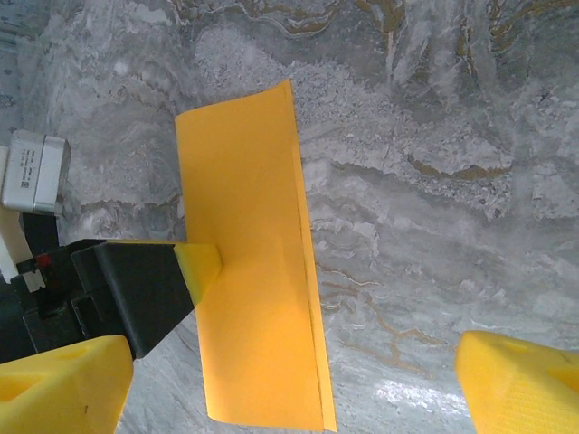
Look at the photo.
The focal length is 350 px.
(1) In terms of distance to the camera, which is greater: the spot at pixel x=507, y=93 or the spot at pixel x=345, y=42?
A. the spot at pixel x=507, y=93 B. the spot at pixel x=345, y=42
Solution: B
(2) Is distance camera to the spot at pixel x=107, y=95 smaller than 940 mm?
A. Yes B. No
Solution: A
(3) Is the distance from the camera to the spot at pixel x=562, y=395 smaller than the distance from the camera to the spot at pixel x=374, y=62?
A. Yes B. No
Solution: A
(4) How far does the spot at pixel x=562, y=395 sit from the spot at pixel x=80, y=123?
A. 514 mm B. 1081 mm
Solution: A
(5) Based on this photo, what's the distance between the spot at pixel x=345, y=42 and the spot at pixel x=374, y=62?
A. 21 mm B. 11 mm
Solution: A
